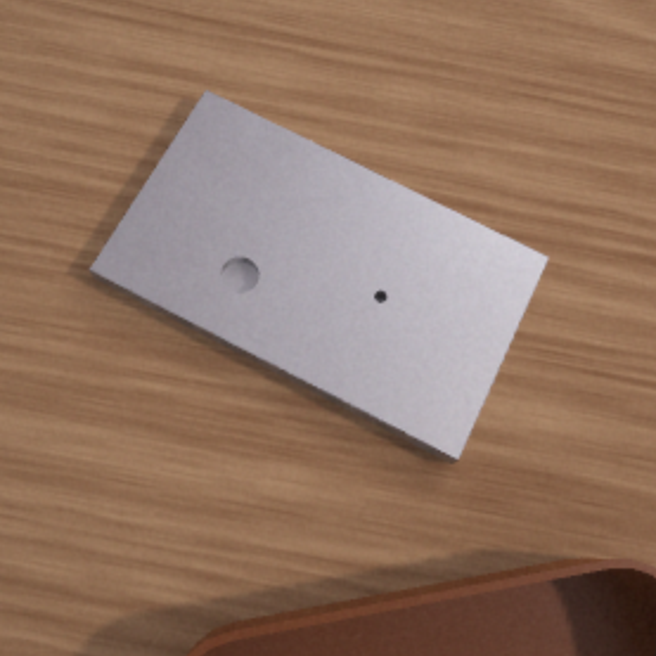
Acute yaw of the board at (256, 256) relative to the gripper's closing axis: 27 degrees
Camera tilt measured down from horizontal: 74 degrees
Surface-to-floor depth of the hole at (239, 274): 6 mm
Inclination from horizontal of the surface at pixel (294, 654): 0 degrees
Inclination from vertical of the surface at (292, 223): 90 degrees
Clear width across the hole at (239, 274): 16 mm
